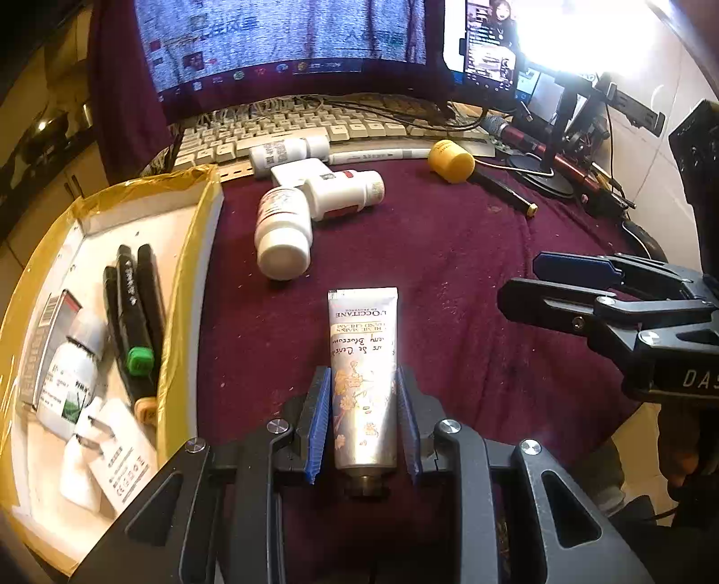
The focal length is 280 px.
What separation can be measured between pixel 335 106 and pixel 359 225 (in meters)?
0.234

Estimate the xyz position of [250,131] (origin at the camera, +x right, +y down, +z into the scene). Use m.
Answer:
(-0.129, -0.203, 0.261)

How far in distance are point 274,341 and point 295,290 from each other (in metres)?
0.035

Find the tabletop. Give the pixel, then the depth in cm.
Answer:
(449, 252), 18.7 cm

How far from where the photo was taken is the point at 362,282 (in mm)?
166

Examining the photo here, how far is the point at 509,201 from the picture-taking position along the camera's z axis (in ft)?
0.779

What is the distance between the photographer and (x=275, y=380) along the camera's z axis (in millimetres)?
126

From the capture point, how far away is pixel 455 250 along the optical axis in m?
0.188

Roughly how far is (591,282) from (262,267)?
193mm

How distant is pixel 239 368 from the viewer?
0.421 feet

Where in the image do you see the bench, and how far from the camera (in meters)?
(449, 279), 0.171 meters

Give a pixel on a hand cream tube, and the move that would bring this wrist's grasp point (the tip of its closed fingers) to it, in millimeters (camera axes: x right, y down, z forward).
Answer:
(363, 373), offset (1, -5, -17)

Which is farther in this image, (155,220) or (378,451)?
(155,220)

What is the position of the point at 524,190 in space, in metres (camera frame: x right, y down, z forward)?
(0.193, -0.133, 0.265)

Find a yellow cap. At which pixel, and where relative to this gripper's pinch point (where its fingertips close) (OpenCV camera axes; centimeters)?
[450, 161], offset (8.7, -17.2, 10.0)

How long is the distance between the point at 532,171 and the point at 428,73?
19.3 cm

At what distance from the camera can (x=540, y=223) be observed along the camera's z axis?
0.226 meters

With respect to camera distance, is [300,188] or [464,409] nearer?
[464,409]

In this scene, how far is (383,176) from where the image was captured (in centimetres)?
24.9

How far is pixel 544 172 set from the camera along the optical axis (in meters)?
0.274

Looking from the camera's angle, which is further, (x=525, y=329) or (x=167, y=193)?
(x=167, y=193)

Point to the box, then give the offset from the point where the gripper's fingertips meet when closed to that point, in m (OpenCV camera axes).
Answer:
[188,279], offset (-0.089, -0.047, -0.007)
